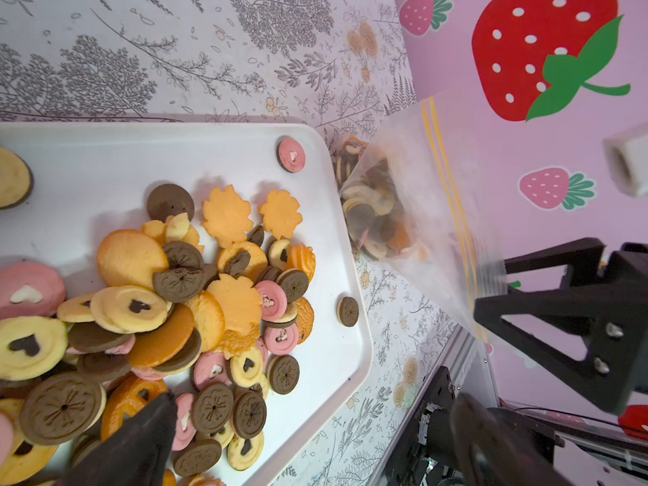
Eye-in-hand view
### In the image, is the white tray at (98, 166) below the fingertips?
No.

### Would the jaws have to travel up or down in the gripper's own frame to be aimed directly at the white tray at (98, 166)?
The gripper should go up.

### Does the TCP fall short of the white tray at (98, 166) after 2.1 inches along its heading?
yes

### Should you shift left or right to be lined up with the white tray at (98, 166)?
Left, no doubt.

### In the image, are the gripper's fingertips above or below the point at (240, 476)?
The gripper's fingertips appear above the point at (240, 476) in the image.

